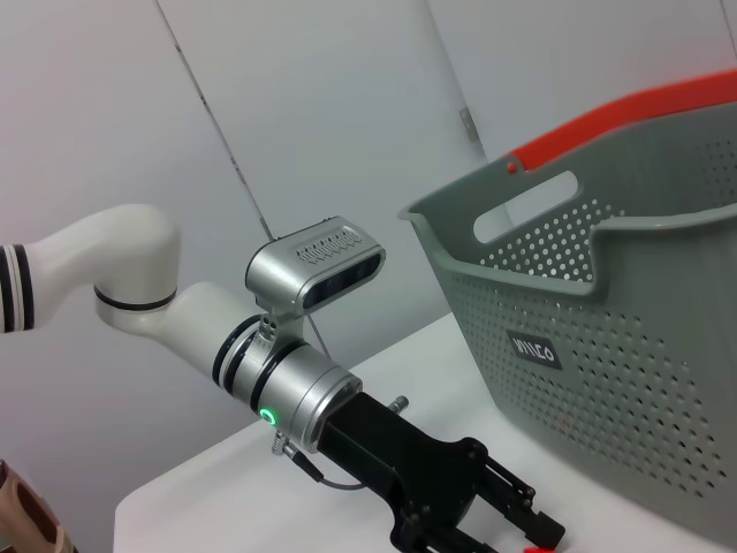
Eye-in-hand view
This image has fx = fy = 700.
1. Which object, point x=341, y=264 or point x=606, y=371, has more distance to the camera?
point x=341, y=264
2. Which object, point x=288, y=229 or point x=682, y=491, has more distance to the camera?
point x=288, y=229
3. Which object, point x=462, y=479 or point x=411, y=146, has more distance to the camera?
point x=411, y=146
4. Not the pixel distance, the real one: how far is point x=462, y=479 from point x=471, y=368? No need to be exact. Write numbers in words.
twenty-nine centimetres
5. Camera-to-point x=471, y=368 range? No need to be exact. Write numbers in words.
seventy-one centimetres
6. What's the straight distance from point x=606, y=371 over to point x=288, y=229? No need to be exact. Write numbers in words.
fifty-five centimetres
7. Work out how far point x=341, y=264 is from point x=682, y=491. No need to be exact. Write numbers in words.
twenty-three centimetres
